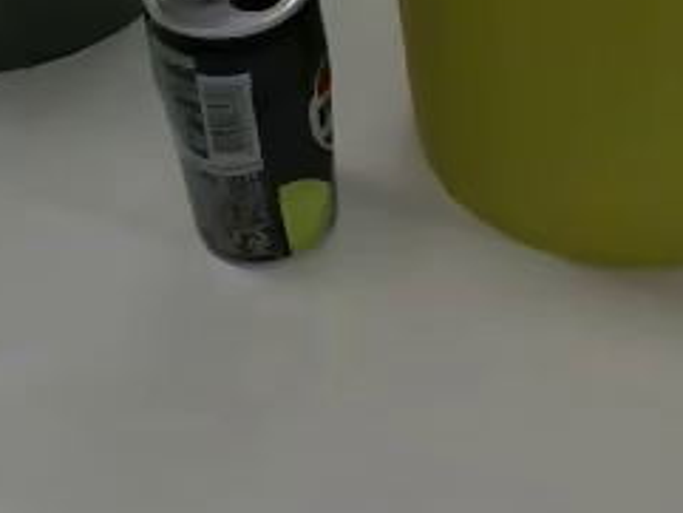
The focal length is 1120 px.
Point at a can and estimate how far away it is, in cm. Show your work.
Pixel: (236, 43)
Endpoints: (169, 110), (331, 81)
Apparent size = √((331 - 169)² + (110 - 81)²) = 165 px
Real size ≈ 5.1 cm
Depth = focal length × real size / apparent size = 1120 × 5.1 / 165 = 34.6 cm
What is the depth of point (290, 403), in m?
0.350
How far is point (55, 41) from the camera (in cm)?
46.7
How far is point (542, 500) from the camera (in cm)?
32.2
